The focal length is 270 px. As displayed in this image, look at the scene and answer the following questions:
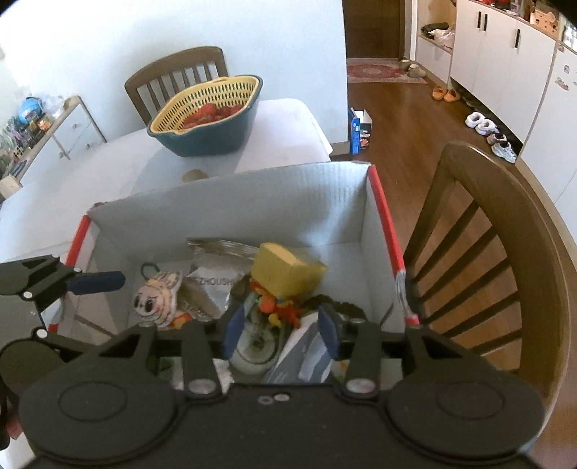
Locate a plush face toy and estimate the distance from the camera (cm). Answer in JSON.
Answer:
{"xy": [157, 299], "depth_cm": 19.4}

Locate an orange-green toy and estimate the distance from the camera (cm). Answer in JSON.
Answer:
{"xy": [281, 307], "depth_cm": 20.1}

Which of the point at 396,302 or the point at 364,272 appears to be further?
the point at 364,272

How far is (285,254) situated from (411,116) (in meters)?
1.815

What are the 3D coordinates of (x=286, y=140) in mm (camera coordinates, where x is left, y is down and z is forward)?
(-6, -158, 381)

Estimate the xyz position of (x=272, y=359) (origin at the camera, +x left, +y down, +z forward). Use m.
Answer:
(0.008, 0.089, 0.199)

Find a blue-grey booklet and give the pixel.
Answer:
(307, 361)

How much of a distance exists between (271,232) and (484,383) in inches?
8.61

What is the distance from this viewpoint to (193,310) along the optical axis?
0.722 ft

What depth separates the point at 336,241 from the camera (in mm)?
266

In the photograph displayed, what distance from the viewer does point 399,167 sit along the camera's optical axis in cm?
127.5

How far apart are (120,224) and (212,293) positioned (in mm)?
117

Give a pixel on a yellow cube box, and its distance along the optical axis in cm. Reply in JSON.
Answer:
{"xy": [285, 271], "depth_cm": 18.6}

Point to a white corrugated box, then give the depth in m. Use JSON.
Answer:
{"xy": [234, 202], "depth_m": 0.217}

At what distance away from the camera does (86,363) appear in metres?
0.054

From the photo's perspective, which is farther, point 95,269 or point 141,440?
point 95,269

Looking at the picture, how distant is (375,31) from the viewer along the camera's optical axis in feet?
5.839

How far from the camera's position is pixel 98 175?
43.3 cm

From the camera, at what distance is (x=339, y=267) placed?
255mm

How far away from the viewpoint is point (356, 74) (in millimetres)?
1881

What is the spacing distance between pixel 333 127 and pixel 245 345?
1276mm

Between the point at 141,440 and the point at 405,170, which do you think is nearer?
the point at 141,440

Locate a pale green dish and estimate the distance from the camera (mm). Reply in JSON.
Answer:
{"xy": [256, 346], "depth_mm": 201}
